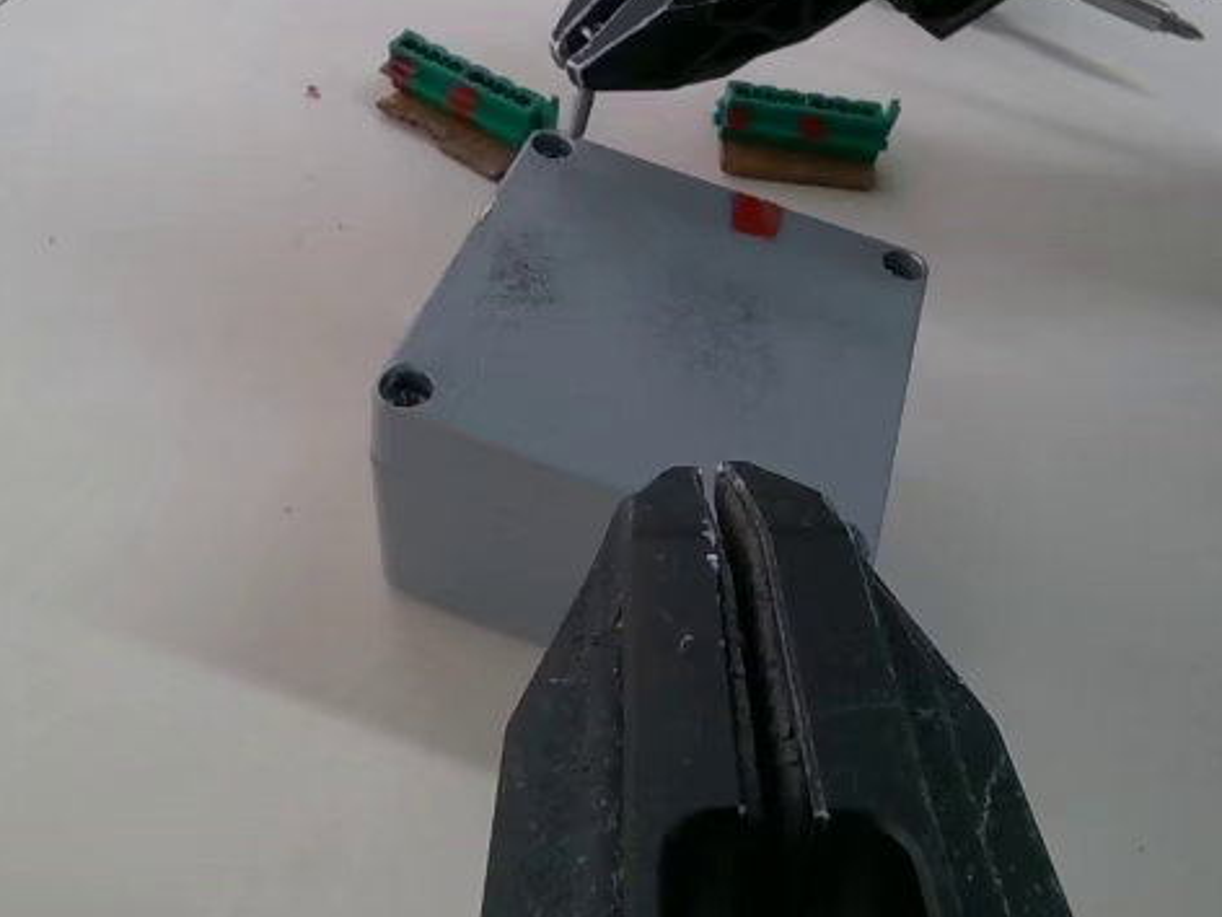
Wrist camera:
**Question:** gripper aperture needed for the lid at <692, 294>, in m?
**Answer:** It measures about 0.067 m.

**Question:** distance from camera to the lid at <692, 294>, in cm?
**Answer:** The depth is 15.3 cm.

